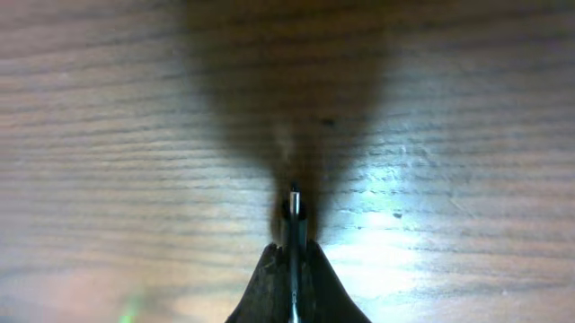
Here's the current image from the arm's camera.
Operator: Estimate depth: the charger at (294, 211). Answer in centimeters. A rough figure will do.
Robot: The depth is 9 centimeters.
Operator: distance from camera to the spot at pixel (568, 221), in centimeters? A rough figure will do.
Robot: Around 8 centimeters.
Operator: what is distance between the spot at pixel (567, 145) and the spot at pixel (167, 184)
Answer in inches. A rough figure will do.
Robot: The distance is about 4 inches.
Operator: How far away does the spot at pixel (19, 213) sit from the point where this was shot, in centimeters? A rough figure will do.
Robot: Looks like 11 centimeters.
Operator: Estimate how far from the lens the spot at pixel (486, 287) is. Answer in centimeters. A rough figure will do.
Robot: The depth is 10 centimeters.
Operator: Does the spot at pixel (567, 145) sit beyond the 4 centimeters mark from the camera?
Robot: Yes
